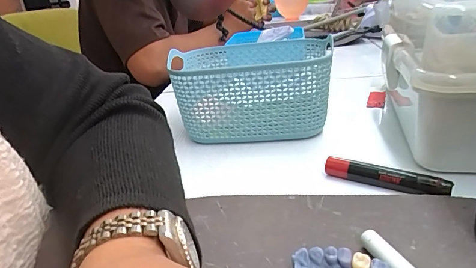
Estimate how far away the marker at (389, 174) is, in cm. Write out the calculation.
Edges: (324, 165), (451, 191)
Physical span across the view: about 9.8 cm
Span in the image = sqrt((451 - 324)^2 + (191 - 165)^2) = 130 px
Focal length: about 350 px
Depth = focal length * physical span / span in the image = 350 * 9.8 / 130 = 26.4 cm
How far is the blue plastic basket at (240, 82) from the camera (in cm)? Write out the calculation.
Edges: (174, 95), (330, 80)
Physical span across the view: about 17.4 cm
Span in the image = sqrt((330 - 174)^2 + (95 - 80)^2) = 157 px
Depth = focal length * physical span / span in the image = 350 * 17.4 / 157 = 38.8 cm
